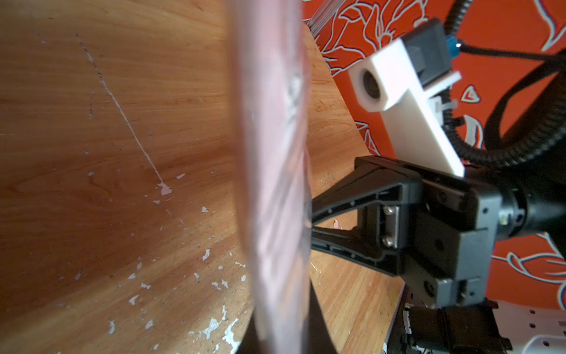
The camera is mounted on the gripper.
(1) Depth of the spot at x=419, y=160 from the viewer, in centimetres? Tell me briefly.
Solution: 14.3 cm, roughly.
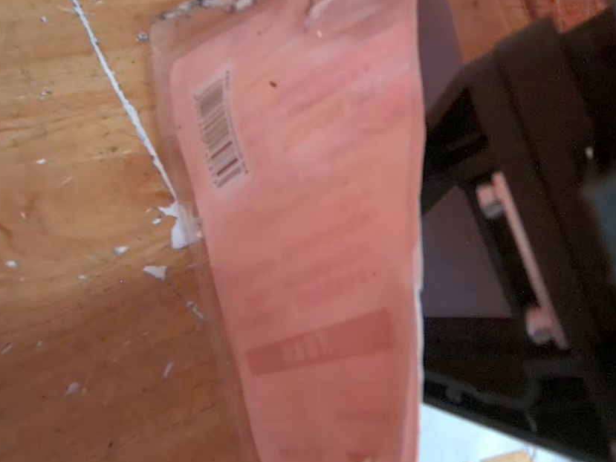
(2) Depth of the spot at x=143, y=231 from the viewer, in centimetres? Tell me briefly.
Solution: 14.8 cm, roughly.
